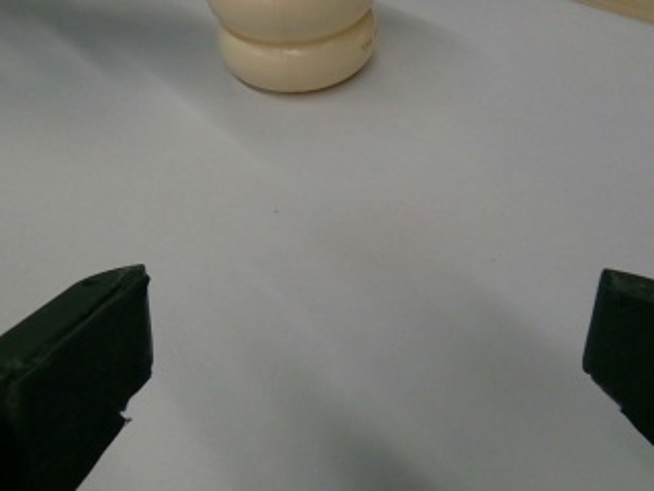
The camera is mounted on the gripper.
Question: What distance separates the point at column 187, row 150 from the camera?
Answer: roughly 25.2 cm

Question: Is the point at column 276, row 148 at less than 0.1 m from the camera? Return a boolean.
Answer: false

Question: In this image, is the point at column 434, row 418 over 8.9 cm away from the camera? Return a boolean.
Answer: true

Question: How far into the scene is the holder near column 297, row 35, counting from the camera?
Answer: roughly 24.2 cm

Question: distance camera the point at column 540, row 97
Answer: roughly 26.4 cm

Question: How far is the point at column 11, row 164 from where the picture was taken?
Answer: roughly 25.3 cm

